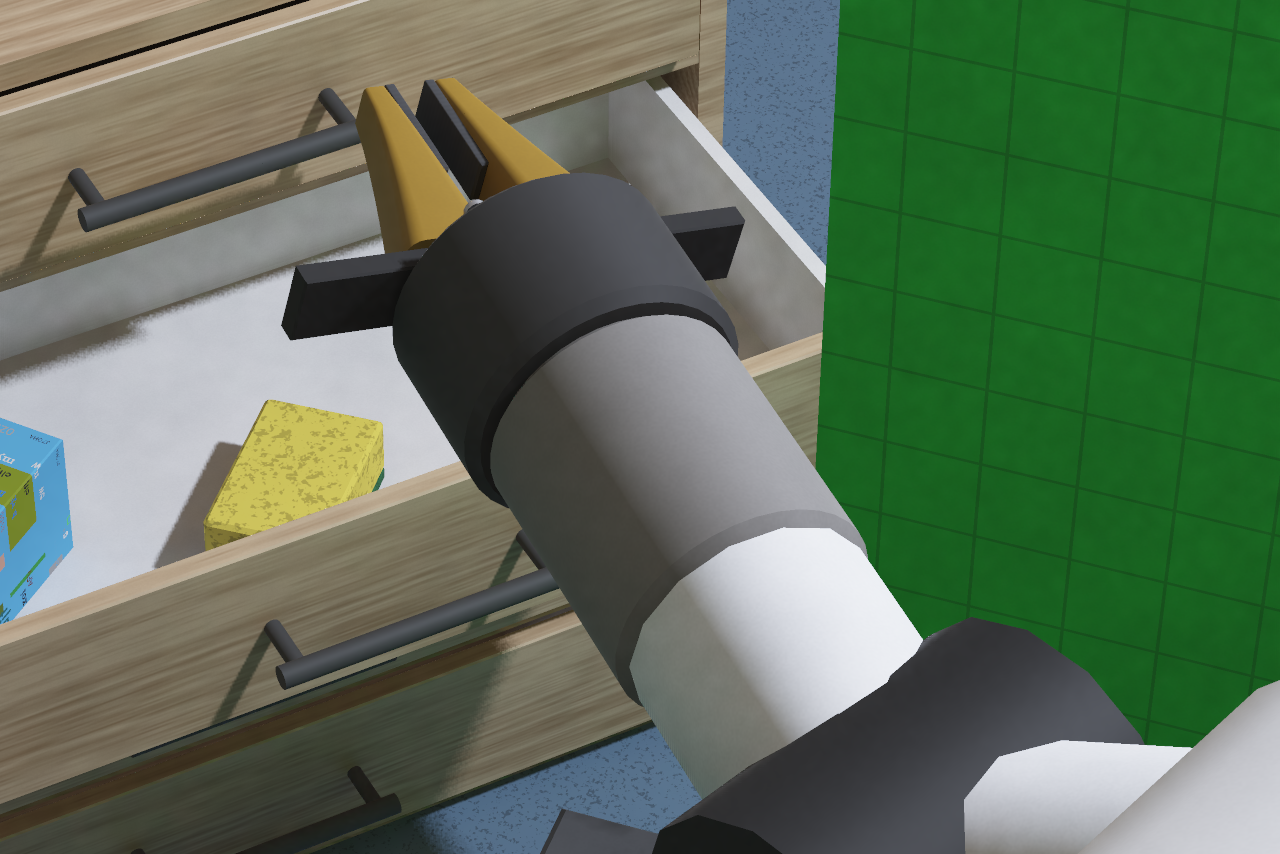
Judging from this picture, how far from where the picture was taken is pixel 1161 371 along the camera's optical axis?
1.518m

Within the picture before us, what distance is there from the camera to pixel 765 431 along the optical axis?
3.135 feet

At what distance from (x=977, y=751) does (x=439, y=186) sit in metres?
0.207

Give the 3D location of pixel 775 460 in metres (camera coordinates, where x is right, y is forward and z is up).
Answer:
(0.028, 0.948, -0.007)

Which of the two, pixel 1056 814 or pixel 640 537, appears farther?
pixel 640 537

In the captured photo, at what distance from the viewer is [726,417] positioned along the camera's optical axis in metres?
0.953

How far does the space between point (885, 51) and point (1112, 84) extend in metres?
0.074

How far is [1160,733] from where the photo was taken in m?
1.627

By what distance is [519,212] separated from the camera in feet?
3.235

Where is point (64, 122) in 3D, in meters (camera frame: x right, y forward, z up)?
(-0.253, 2.050, 0.134)

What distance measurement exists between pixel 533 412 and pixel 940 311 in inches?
22.90

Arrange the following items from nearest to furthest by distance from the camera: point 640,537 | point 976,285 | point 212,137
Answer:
point 640,537
point 976,285
point 212,137

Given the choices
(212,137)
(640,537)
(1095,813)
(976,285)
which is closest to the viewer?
(1095,813)

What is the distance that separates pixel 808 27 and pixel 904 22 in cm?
153.7

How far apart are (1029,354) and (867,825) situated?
0.674m

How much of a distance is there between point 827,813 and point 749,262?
53.28 inches

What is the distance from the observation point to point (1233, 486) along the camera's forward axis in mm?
1540

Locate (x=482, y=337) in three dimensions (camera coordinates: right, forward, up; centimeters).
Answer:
(-3.3, 97.5, 1.9)

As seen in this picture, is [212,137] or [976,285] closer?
[976,285]

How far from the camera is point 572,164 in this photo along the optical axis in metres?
2.326

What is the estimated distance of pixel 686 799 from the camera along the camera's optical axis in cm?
249.5

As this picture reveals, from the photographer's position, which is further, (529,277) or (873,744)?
(529,277)

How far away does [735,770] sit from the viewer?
910 millimetres
